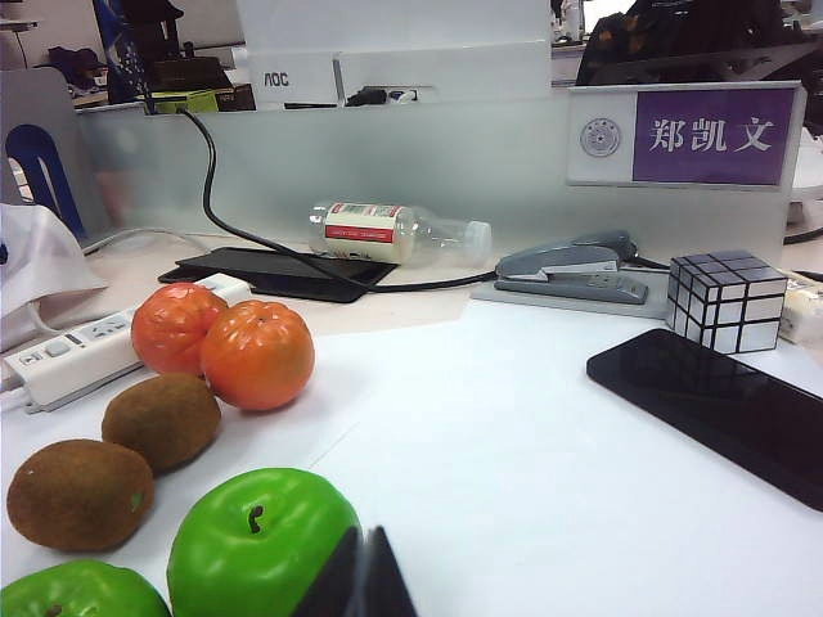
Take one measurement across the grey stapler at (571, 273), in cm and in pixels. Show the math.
Actual span ≈ 5.2 cm
Edge pixels: (570, 297), (574, 240)
Apparent span = √((574 - 570)² + (297 - 240)²) = 57 px
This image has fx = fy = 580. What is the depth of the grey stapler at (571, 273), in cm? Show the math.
Depth = focal length × actual span / apparent span = 580 × 5.2 / 57 = 52.9 cm
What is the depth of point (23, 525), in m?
0.30
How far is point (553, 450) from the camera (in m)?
0.35
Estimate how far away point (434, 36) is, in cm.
71.9
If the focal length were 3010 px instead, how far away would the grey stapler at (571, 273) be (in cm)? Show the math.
Depth = focal length × actual span / apparent span = 3010 × 5.2 / 57 = 274.6 cm
